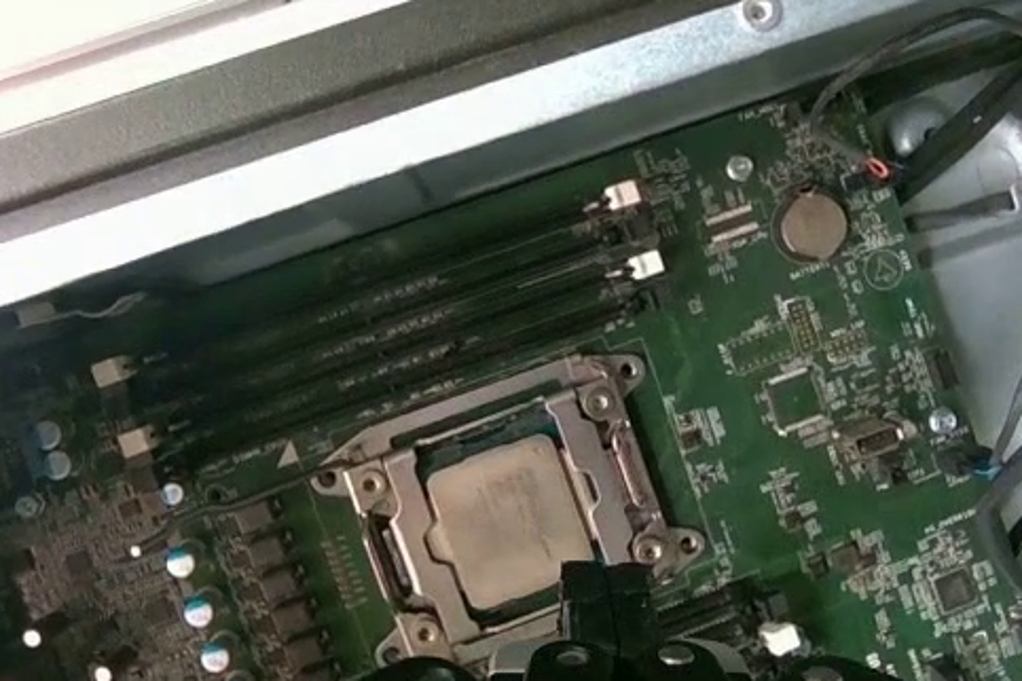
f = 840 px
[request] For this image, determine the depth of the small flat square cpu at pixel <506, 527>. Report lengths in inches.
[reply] 9.5in
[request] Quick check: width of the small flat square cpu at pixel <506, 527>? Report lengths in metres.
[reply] 0.044m
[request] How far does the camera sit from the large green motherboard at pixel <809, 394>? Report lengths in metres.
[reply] 0.256m
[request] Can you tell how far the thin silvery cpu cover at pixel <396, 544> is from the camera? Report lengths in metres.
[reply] 0.240m
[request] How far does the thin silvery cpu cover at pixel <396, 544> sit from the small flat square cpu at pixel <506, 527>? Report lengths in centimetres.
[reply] 3.2cm
